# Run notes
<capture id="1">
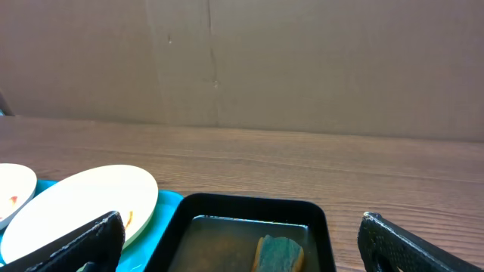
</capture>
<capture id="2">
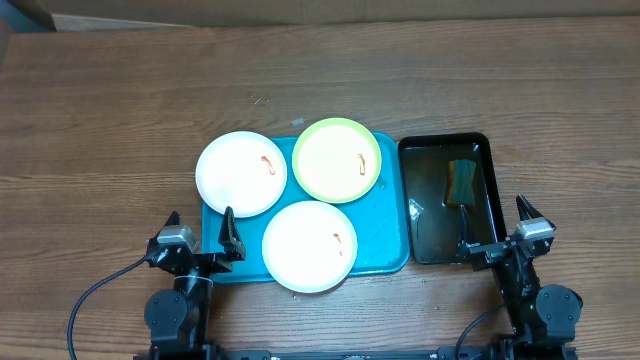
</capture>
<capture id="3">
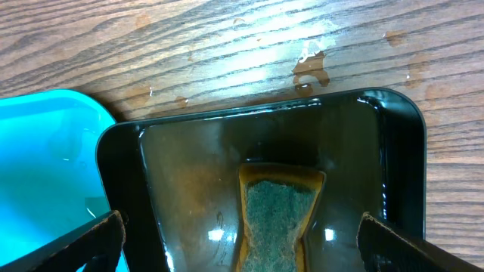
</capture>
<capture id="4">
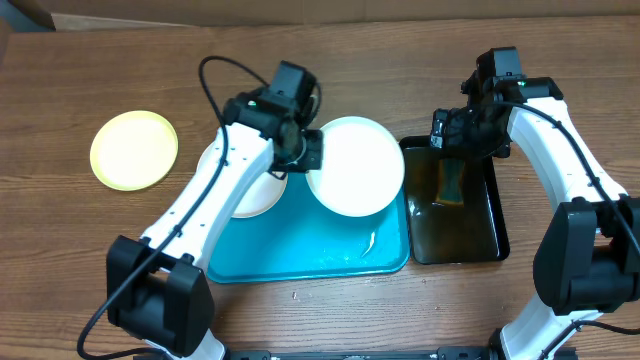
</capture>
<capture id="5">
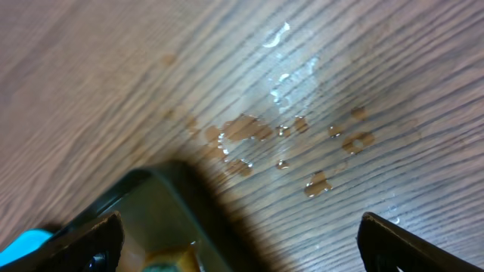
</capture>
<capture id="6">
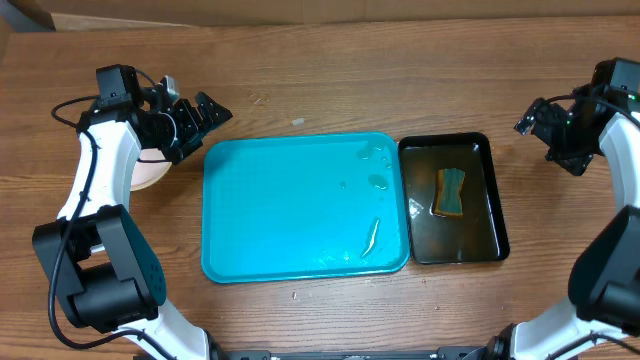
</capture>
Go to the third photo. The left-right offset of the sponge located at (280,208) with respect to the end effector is 2.5 centimeters to the right.
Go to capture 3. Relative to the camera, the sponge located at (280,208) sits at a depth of 15.3 centimeters.
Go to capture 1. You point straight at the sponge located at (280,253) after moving 4.2 centimeters to the right and 15.0 centimeters down.
